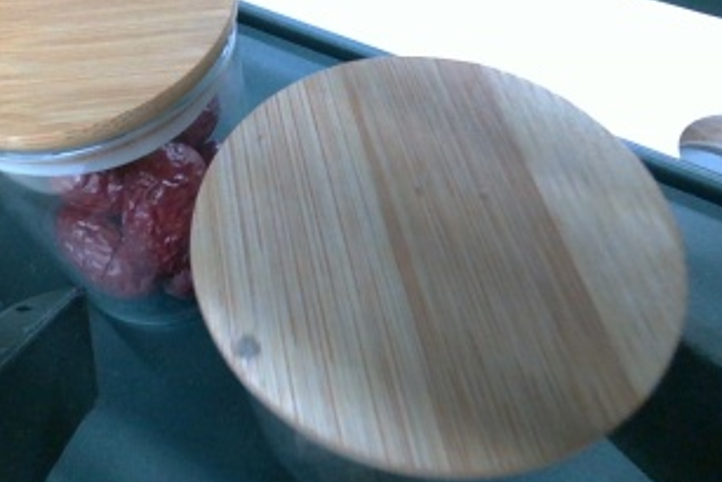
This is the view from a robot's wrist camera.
Input: Does a 14cm opening suffice to grasp the wooden lid at [438, 243] across its width?
Output: Yes
Input: Estimate the distance that separates the wooden lid at [438, 243] and the jar at [74, 85]. Tell me briefly.
Output: Straight-line distance, the wooden lid at [438, 243] to the jar at [74, 85]: 6.5cm.
